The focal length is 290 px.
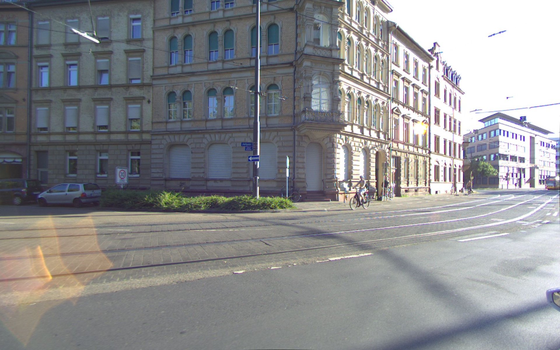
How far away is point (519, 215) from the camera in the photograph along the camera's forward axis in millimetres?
13938

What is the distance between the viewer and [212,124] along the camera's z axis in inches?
848

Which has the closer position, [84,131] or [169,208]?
[169,208]

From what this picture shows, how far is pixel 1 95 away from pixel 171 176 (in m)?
16.1

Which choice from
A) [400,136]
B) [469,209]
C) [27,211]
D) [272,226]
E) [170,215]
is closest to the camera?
[272,226]

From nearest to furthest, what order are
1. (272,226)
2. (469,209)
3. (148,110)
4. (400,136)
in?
(272,226)
(469,209)
(148,110)
(400,136)

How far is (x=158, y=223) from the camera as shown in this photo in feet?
33.4

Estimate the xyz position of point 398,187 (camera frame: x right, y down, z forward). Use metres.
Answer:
(11.73, 1.05, 28.95)

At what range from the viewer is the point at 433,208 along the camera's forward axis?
54.2 ft

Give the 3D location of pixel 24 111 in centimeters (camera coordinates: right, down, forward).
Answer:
(-2153, -527, 2401)

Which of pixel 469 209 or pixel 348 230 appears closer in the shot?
pixel 348 230

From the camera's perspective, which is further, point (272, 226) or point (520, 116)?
point (520, 116)

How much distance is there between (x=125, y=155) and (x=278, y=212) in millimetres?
15466

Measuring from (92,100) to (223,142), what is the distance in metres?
11.7

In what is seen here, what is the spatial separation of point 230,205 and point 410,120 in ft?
81.4

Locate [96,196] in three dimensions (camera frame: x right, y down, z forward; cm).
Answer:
(-1081, 108, 1668)

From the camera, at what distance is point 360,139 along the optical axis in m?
23.5

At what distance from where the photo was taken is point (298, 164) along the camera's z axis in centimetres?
1978

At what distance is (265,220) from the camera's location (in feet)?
35.9

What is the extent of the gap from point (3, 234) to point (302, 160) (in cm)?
1523

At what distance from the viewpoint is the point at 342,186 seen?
21.8m

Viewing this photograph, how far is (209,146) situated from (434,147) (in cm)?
2900

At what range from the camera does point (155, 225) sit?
387 inches
